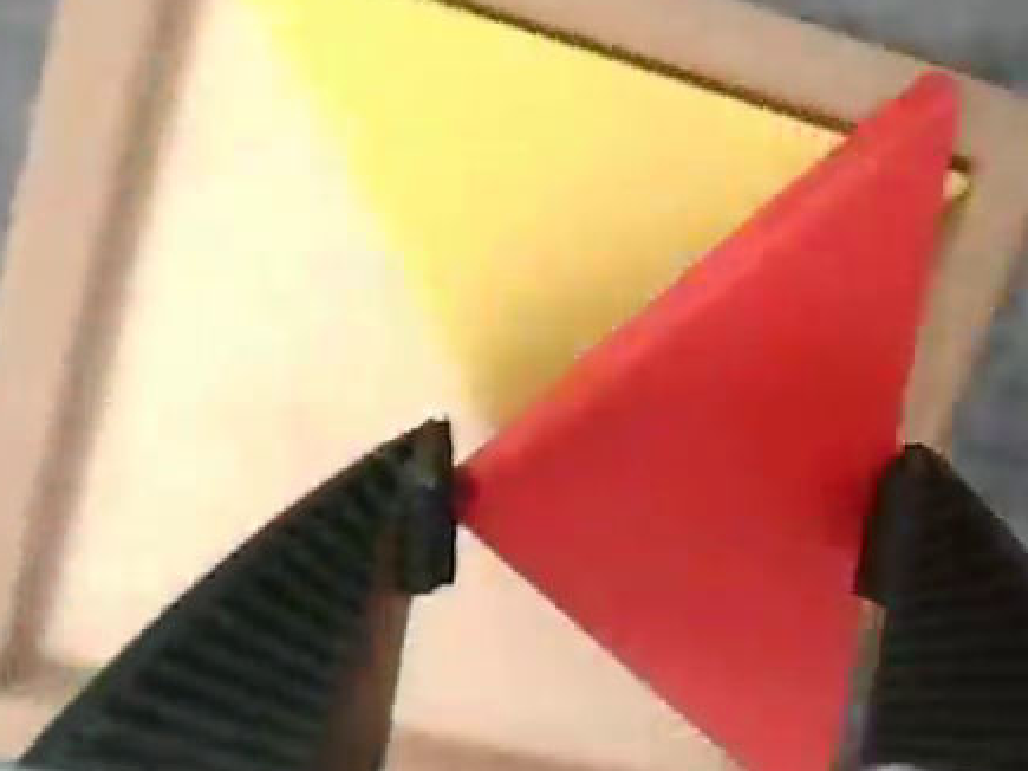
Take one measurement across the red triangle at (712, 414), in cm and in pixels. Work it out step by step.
Real size: about 4.0 cm
Endpoints: (559, 384), (891, 449)
Size in pixels = sqrt((891 - 559)^2 + (449 - 384)^2) = 338 px
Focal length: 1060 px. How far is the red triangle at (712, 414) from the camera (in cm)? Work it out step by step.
Distance from the camera = focal length * real size / size in pixels = 1060 * 4.0 / 338 = 12.5 cm
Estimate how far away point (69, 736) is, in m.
0.079
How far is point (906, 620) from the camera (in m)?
0.095
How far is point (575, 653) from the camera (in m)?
0.151
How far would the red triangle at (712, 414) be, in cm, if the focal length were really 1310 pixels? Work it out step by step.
Distance from the camera = focal length * real size / size in pixels = 1310 * 4.0 / 338 = 15.5 cm
